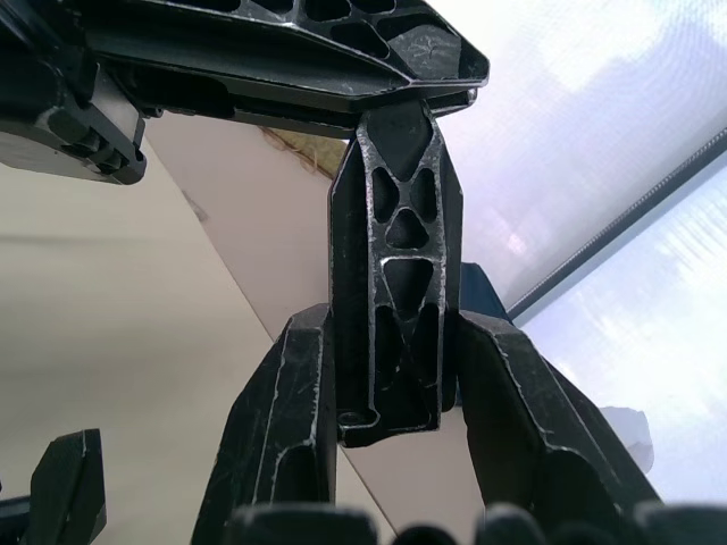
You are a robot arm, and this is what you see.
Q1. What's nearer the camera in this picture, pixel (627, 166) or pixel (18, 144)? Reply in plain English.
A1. Pixel (18, 144) is closer to the camera.

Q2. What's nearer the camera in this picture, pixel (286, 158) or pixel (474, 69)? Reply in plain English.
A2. Pixel (474, 69) is closer to the camera.

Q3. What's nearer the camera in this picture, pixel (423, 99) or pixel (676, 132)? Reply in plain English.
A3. Pixel (423, 99) is closer to the camera.

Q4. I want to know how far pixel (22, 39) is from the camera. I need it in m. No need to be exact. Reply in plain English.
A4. Estimated at 0.07 m.

